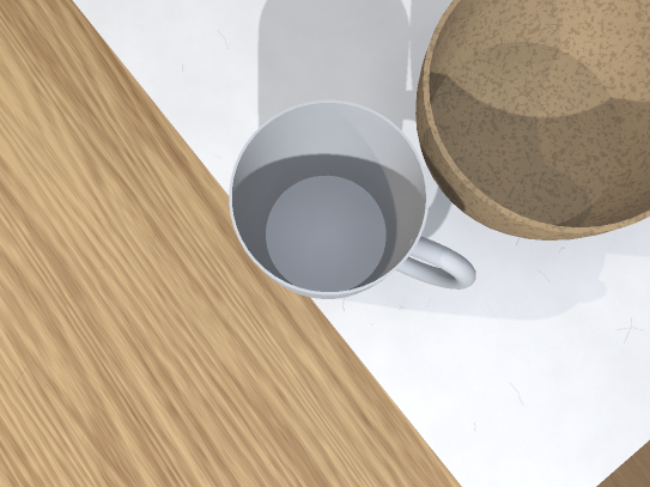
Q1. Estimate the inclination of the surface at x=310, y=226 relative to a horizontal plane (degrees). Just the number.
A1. 0

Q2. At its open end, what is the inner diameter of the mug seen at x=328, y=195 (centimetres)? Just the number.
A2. 8.4

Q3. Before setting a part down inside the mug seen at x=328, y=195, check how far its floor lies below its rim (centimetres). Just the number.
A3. 8.2

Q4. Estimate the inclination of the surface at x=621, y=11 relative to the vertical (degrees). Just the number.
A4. 7

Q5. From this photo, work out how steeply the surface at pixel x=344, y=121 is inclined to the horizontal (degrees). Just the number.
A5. 89

